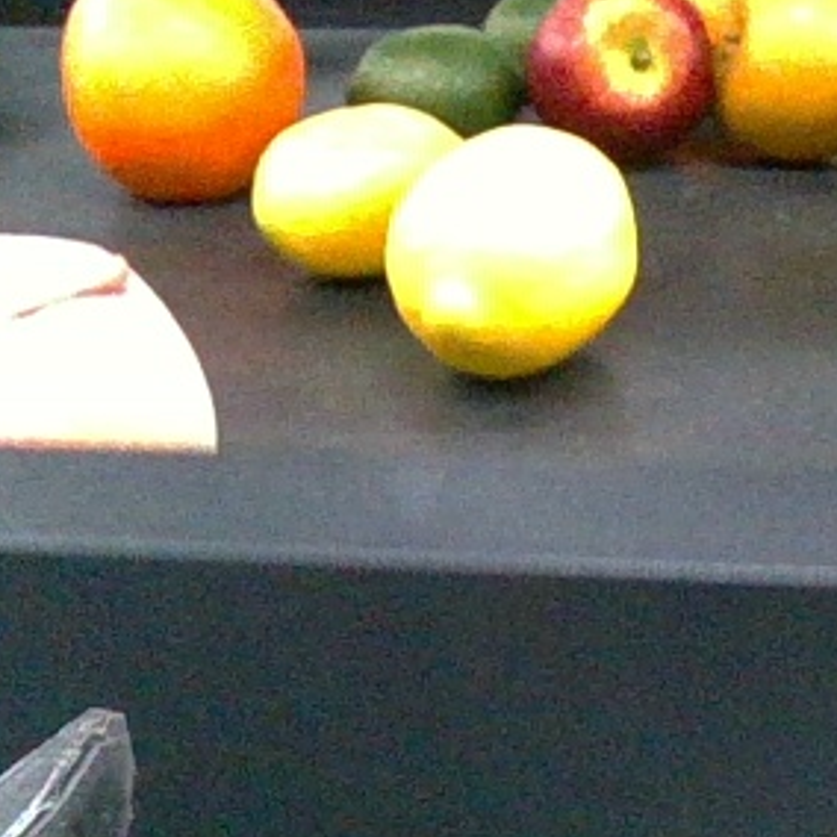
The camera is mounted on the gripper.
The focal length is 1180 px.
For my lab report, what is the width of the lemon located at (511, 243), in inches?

Just about 3.1 in.

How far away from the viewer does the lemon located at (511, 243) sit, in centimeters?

It's 32.2 cm away.

